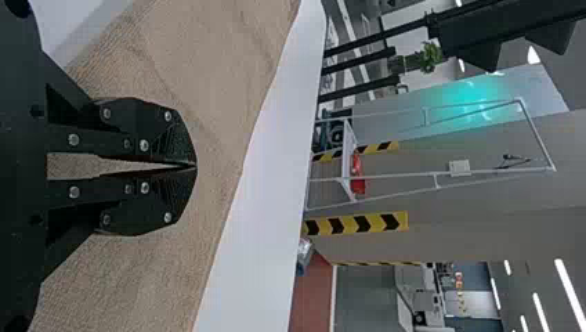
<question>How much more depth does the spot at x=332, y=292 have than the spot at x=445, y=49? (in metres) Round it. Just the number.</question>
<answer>1.0</answer>
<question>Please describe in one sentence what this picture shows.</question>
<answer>The picture, which appears turned on its side, shows a black gripper with closed jaws in front of a brown textured surface, with a white-framed structure and yellow-and-black striped markings in an indoor space beyond.</answer>
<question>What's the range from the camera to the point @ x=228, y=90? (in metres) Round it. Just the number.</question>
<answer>0.3</answer>
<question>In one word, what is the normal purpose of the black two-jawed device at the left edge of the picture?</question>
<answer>Gripping</answer>
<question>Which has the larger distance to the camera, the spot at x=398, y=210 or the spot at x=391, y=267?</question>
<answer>spot at x=391, y=267</answer>
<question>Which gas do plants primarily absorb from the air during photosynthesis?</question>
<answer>Carbon dioxide</answer>
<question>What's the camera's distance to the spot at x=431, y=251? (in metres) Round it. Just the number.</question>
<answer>2.2</answer>
